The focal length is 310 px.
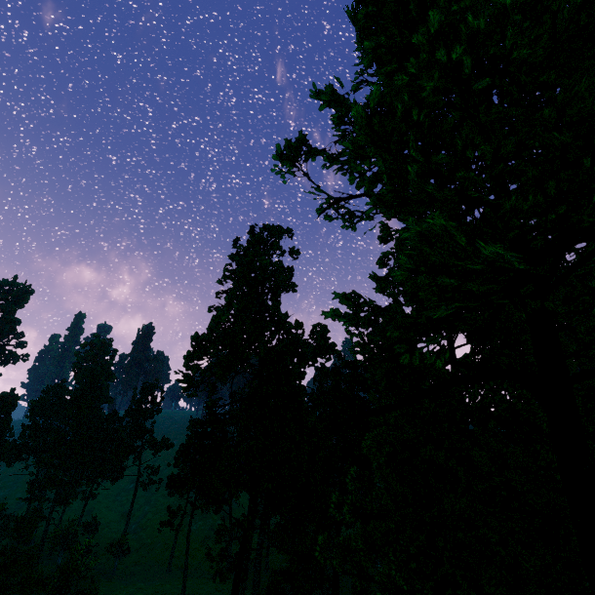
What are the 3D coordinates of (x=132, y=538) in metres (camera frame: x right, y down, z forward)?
(-33.06, 48.19, 62.56)

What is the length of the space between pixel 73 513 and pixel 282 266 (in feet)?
252

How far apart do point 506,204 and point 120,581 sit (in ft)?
226

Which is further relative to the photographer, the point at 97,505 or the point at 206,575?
the point at 97,505

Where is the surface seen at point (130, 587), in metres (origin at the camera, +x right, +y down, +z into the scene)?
(-24.79, 42.94, 46.41)

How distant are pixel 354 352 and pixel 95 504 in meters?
90.2

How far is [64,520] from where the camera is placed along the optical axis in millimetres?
68979

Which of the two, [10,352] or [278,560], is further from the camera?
[10,352]

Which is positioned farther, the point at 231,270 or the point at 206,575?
the point at 206,575

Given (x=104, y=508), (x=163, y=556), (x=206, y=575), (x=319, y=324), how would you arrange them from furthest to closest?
(x=104, y=508) > (x=163, y=556) > (x=206, y=575) > (x=319, y=324)

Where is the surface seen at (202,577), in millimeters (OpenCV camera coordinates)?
(-15678, 46152, 51683)

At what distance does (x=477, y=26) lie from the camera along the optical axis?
453 cm

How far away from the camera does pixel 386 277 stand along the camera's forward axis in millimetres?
20669

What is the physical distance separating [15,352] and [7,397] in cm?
1708

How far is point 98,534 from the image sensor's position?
209ft

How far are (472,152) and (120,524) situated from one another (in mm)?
91909

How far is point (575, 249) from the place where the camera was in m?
41.1

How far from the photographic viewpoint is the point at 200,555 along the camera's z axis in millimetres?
58746

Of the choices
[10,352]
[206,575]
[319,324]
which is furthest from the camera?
[10,352]

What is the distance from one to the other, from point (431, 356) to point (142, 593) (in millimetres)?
61642

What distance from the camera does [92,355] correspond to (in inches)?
3028

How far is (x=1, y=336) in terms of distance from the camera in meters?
78.5

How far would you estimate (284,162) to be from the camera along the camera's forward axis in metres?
11.2
